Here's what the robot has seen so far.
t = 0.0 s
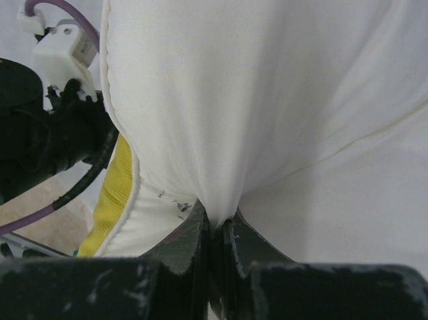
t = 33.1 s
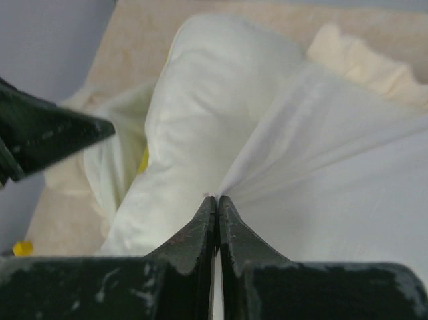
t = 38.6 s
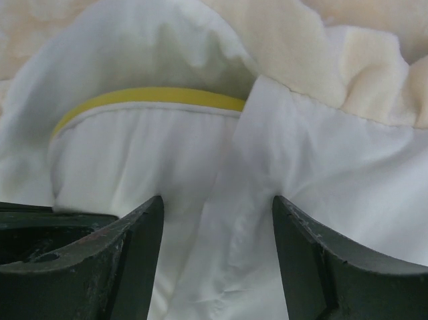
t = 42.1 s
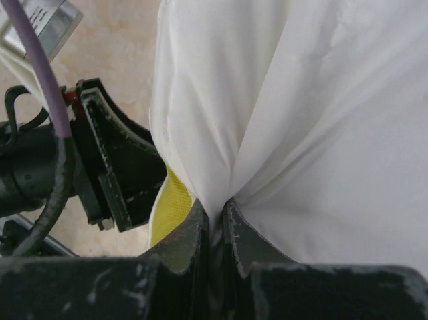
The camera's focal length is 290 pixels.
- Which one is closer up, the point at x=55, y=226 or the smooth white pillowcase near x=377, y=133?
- The smooth white pillowcase near x=377, y=133 is closest.
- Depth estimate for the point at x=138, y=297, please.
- The camera is 3.1 cm from the point at x=138, y=297.
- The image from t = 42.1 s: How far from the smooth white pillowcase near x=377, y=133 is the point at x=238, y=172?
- It comes to 12.8 cm.
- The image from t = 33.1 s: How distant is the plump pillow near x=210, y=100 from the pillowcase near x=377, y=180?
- Close to 22.7 cm.
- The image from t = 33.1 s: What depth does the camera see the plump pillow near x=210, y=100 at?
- Estimated at 26.6 cm.
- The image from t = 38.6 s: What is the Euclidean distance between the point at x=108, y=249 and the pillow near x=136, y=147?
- About 6.8 cm apart.
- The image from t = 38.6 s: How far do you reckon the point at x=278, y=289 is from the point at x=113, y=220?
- Approximately 9.1 cm.
